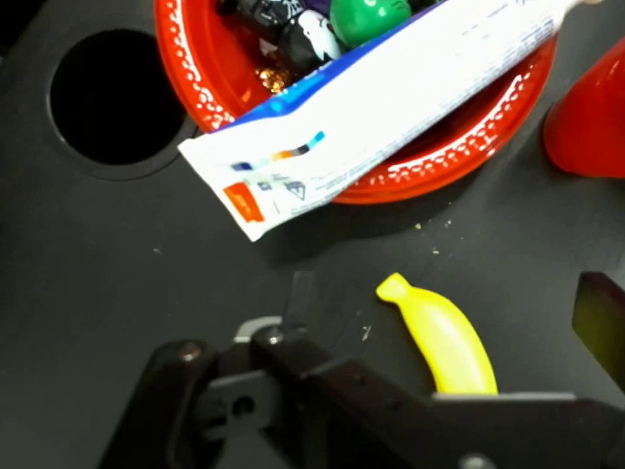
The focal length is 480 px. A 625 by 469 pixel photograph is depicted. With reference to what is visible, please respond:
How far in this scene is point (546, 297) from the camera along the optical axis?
245 millimetres

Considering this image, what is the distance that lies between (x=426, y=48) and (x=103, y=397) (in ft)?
0.764

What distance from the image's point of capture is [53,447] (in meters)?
0.263

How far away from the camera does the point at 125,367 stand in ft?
0.855

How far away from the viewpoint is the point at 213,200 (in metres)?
0.259

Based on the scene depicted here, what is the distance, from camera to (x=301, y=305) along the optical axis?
0.438ft

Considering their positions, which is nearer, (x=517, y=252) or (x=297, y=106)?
(x=297, y=106)

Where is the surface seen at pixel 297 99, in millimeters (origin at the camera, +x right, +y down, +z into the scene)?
(-6, -53, 189)

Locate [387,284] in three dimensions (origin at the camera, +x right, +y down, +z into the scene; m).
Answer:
(0.039, 0.026, 0.243)

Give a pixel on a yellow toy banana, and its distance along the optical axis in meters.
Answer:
(448,339), 0.224 meters

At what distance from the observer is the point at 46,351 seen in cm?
26.4

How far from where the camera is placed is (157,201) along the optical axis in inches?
10.27

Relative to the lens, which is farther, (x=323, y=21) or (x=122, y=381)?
(x=122, y=381)

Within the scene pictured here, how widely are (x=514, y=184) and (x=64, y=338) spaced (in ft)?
0.826

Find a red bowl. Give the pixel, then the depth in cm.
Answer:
[383, 186], 20.5 cm

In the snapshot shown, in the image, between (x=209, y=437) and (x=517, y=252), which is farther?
(x=517, y=252)

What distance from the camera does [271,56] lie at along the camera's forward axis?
0.818ft

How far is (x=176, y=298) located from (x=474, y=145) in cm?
16.9

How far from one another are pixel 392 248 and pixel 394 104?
0.095m

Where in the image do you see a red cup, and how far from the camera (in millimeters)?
(605, 131), 183 millimeters
